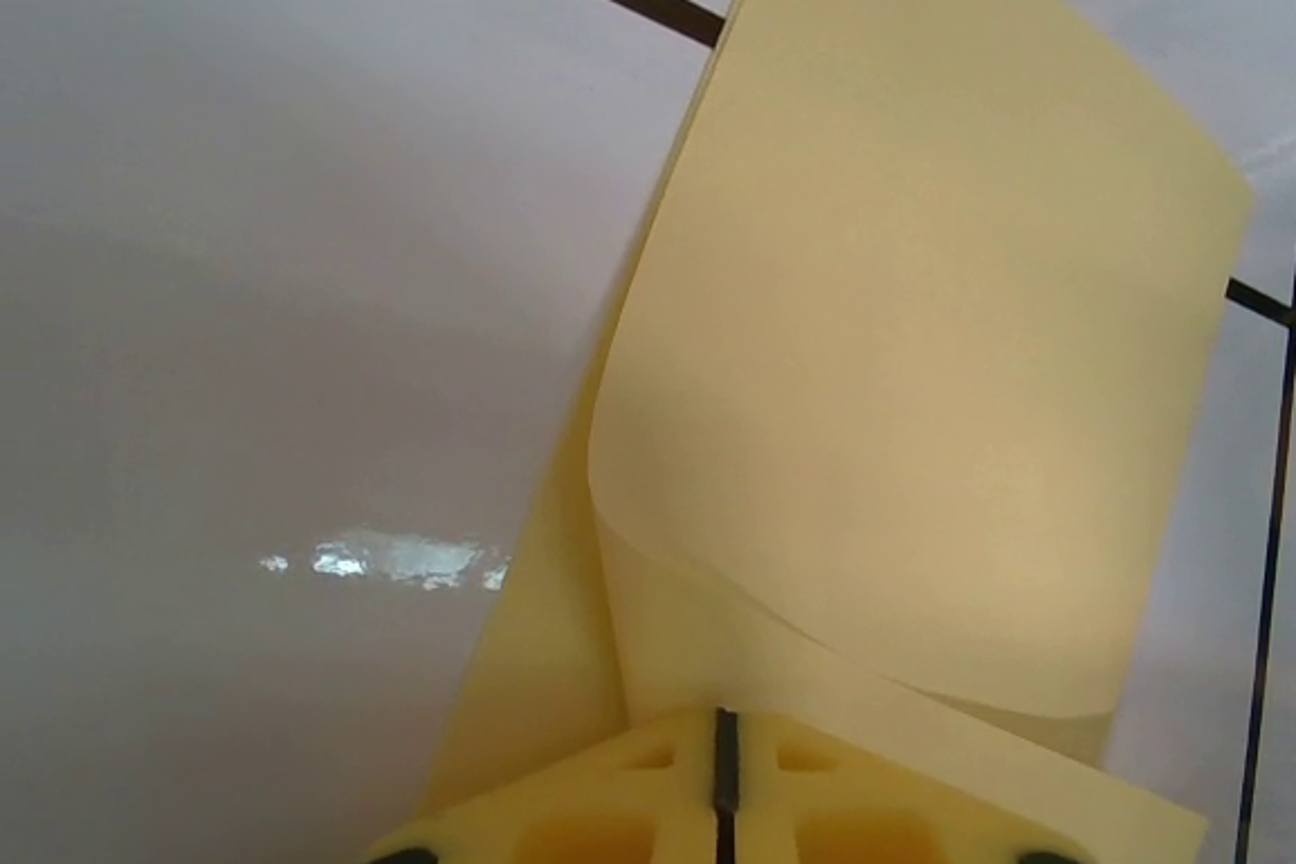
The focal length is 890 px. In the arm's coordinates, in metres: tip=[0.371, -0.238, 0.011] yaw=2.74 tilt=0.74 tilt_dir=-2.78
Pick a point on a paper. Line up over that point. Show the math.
Paper: at (886, 409)
Where the gripper would land: (712, 747)
Offset right in the image ≈ 0.024 m
Offset up in the image ≈ 0.037 m
Image right, in the arm's axes = (cos(yaw), sin(yaw)) = (cos(2.74), sin(2.74)) = (-0.920, 0.391)
Image up, in the arm's axes = (-sin(yaw), cos(yaw)) = (-0.391, -0.920)
Move = offset right * image right + offset up * image up = 0.024 * (-0.920, 0.391) + 0.037 * (-0.391, -0.920) = (-0.037, -0.025) m
New position = tip + move = (0.371, -0.238) + (-0.037, -0.025) = (0.334, -0.263) m
Length of the move = sqrt((-0.037)^2 + (-0.025)^2) = 0.045 m
Lined up before moving (within 0.02 m)? 0.045 >= 0.02, so no
